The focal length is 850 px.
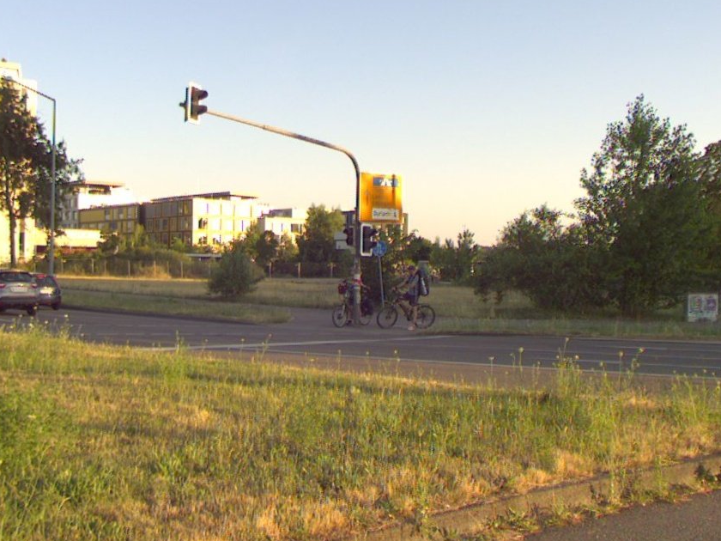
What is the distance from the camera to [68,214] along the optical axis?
45147mm

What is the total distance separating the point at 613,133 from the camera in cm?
3335

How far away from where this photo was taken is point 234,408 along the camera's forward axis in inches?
309

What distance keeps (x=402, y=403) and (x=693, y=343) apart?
14.6m

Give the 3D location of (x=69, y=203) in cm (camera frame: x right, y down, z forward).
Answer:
(-1577, -351, 4449)

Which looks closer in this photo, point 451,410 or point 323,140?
point 451,410

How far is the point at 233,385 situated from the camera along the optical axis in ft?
29.7

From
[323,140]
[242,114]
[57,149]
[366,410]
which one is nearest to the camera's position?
[366,410]

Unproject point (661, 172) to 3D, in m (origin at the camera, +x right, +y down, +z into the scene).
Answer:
(10.67, -3.41, 32.30)

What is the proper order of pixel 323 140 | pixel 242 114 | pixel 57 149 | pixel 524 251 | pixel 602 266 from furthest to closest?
pixel 57 149
pixel 524 251
pixel 602 266
pixel 323 140
pixel 242 114

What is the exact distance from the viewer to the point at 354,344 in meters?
18.8

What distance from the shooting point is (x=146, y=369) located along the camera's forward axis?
10386mm

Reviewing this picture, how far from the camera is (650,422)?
788 centimetres

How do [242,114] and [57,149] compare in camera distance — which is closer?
[242,114]

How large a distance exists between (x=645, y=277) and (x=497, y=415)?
26230mm

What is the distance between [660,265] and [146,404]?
92.2ft

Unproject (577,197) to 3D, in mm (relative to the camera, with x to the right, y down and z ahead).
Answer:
(7702, -2569, 32105)

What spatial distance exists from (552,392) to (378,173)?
59.8 feet

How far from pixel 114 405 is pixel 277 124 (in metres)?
17.1

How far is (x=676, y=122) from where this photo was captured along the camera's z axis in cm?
3220

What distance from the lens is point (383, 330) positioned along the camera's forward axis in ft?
82.2

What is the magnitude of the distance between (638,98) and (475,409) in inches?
1054
